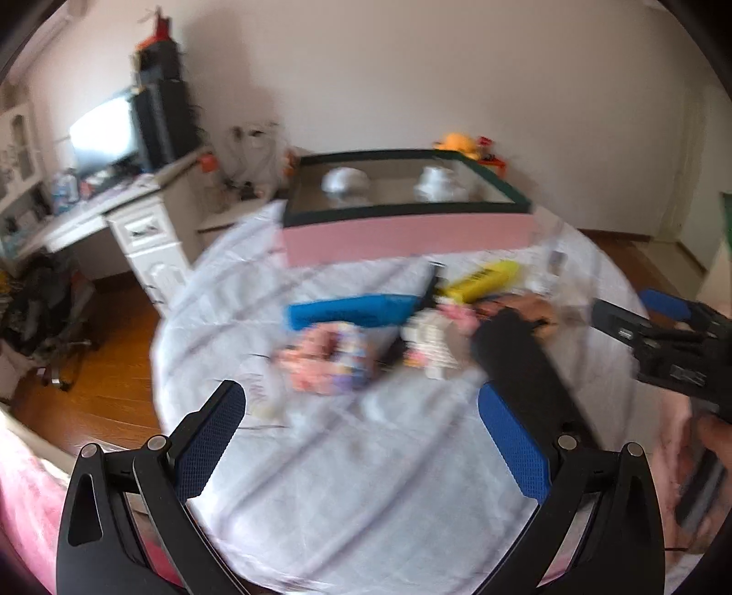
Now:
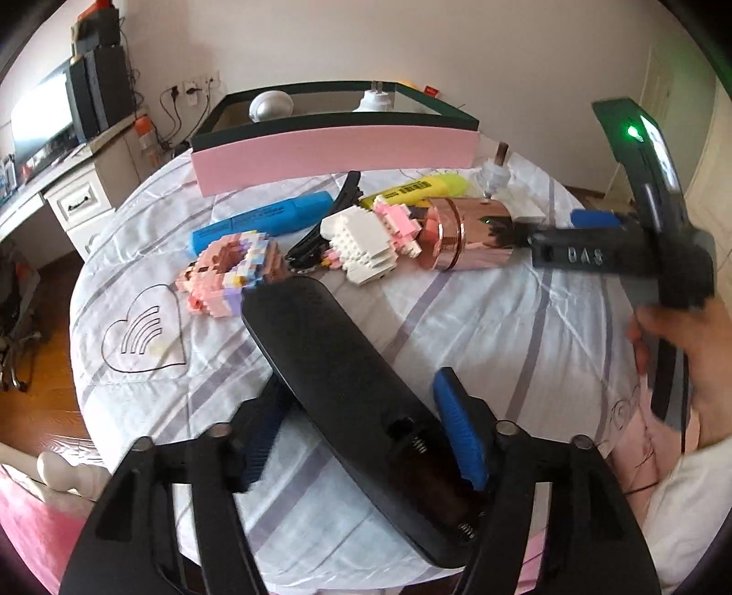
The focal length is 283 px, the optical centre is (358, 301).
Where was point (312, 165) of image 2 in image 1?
[389, 249]
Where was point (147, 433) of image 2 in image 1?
[250, 480]
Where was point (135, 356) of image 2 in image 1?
hidden
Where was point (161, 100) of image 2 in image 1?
[225, 139]
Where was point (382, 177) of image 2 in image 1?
[450, 262]
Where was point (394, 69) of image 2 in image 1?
[449, 120]
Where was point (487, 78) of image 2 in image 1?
[537, 126]
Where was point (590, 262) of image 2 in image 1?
moved
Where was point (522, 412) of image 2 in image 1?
hidden
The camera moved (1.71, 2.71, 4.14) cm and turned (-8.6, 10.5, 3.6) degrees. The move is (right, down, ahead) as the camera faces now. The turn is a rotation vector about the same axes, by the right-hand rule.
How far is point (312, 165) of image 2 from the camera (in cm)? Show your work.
In image 1: (389, 249)
Lens distortion: too large to triangulate
Depth by eye ≈ 23.2 cm
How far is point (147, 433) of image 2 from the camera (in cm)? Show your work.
In image 1: (250, 480)
Lens distortion: too large to triangulate
Depth by eye ≈ 9.4 cm
